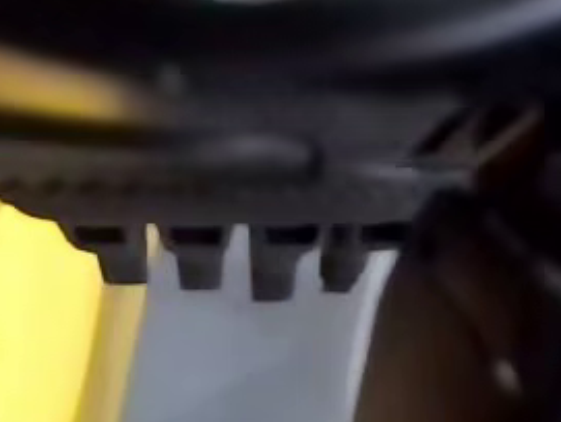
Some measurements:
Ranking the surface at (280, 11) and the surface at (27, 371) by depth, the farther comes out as the surface at (27, 371).
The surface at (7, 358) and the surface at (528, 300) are 16 cm apart.
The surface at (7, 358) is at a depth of 17 cm.
